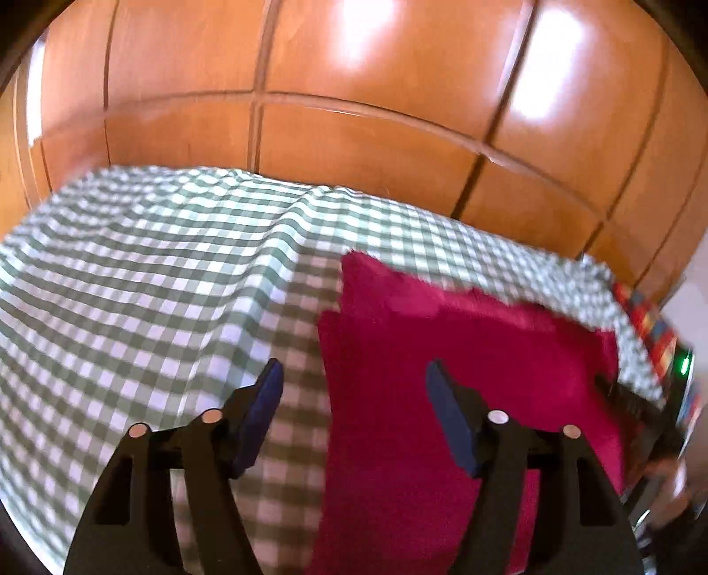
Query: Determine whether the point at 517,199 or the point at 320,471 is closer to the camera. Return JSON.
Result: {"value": "point at 320,471"}
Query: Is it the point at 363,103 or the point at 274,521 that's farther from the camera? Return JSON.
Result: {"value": "point at 363,103"}
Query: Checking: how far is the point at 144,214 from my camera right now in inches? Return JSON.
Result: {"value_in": 11.0}
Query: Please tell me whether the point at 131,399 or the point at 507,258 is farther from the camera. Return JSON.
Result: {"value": "point at 507,258"}
